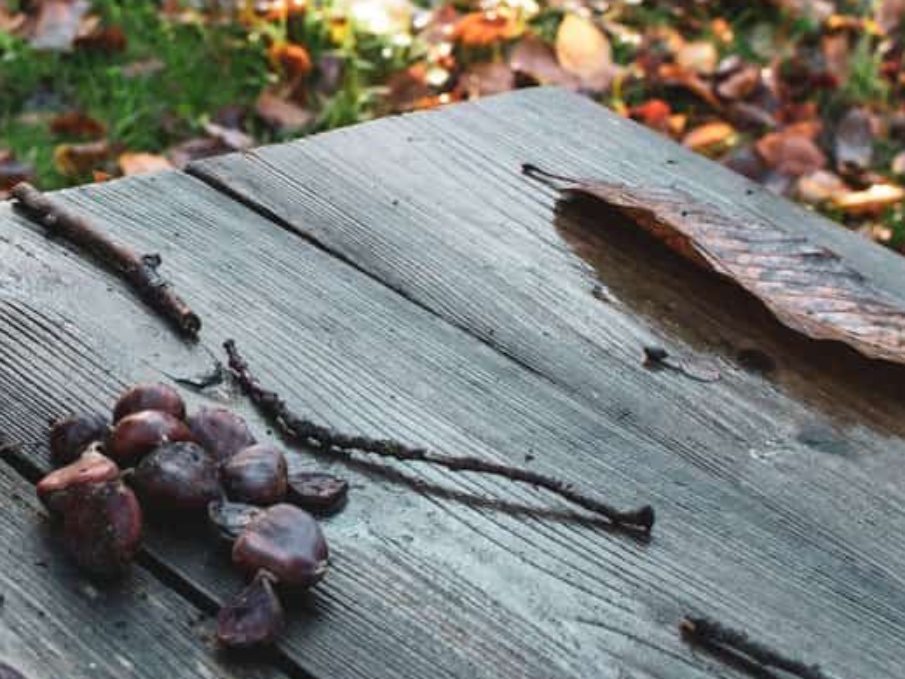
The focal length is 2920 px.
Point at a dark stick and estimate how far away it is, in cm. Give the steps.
Position in the image: (421, 454)
Endpoints: (229, 367), (651, 524)
Span in the image = sqrt((651 - 229)^2 + (524 - 367)^2) = 450 px
Actual span: about 18.0 cm
Distance = focal length * actual span / span in the image = 2920 * 18.0 / 450 = 116.8 cm
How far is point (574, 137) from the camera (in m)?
1.489
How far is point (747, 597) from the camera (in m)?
1.112
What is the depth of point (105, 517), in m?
1.076
